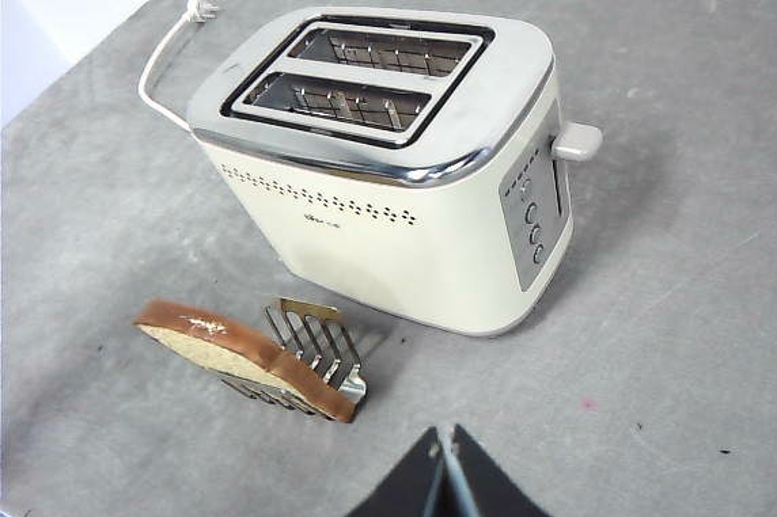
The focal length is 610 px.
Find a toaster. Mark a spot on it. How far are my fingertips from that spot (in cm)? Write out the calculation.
Where the fingertips would meet: pixel (450, 470), depth ≈ 12.3 cm
Toaster: pixel (406, 217), depth ≈ 36.8 cm
Forward = object depth - fingertip depth = 36.8 - 12.3 = 24.5 cm
Right of the fingertips ≈ -2.4 cm
Down from the fingertips ≈ -9.3 cm
Straight-line distance = sqrt(forward^2 + right^2 + down^2) = sqrt(24.5^2 + (-2.4)^2 + (-9.3)^2) = 26.3 cm
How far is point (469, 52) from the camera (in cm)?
38.2
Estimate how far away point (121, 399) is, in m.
0.537
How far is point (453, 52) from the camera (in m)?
0.394
